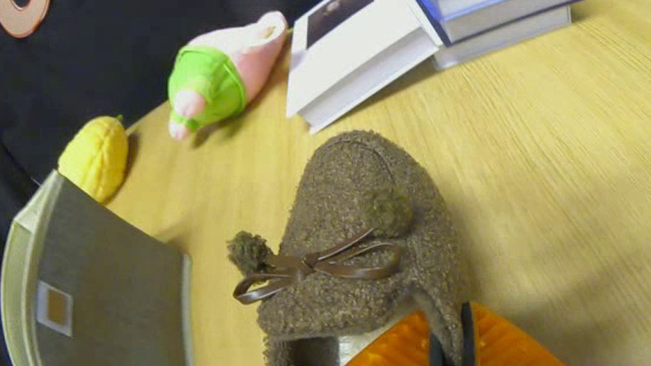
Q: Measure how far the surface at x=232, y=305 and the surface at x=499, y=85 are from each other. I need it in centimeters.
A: ~33.7 centimeters.
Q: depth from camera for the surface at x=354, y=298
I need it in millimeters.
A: ~140 millimeters.
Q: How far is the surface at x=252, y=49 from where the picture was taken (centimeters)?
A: ~42.4 centimeters.
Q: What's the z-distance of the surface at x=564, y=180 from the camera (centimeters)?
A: ~22.0 centimeters.
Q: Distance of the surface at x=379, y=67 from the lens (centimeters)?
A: ~34.8 centimeters.
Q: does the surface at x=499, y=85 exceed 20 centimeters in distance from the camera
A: Yes.
